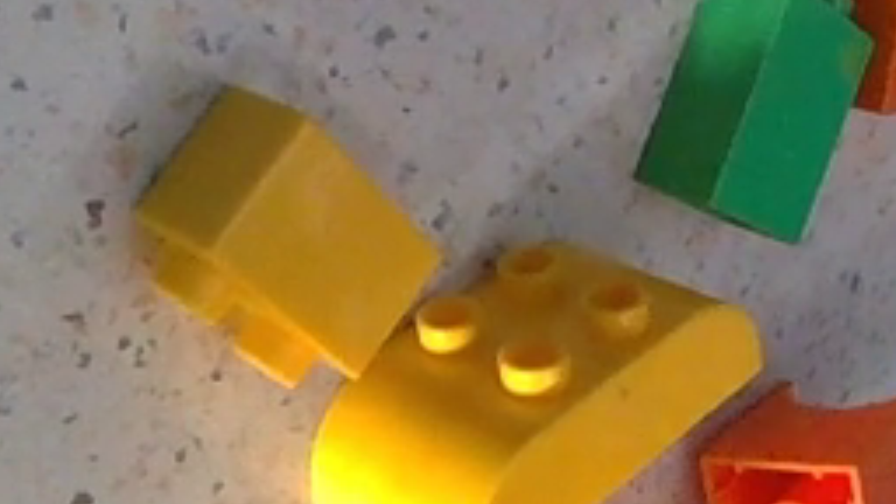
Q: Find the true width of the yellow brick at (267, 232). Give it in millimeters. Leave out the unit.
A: 33
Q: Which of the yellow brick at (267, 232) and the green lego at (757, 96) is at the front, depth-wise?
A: yellow brick
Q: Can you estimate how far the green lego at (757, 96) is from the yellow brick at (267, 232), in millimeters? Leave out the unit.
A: 93
